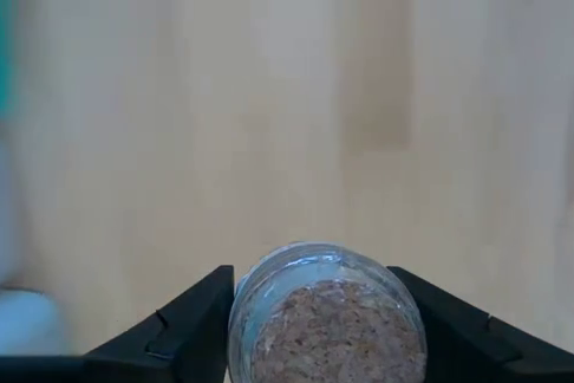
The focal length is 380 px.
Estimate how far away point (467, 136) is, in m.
0.238
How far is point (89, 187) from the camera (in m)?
0.277
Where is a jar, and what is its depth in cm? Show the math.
Location: (325, 312)
Endpoints: (229, 333), (423, 333)
Apparent size = 423 - 229 = 194 px
True size ≈ 3.7 cm
Distance = focal length · true size / apparent size = 380 · 3.7 / 194 = 7.2 cm
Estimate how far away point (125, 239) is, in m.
0.284
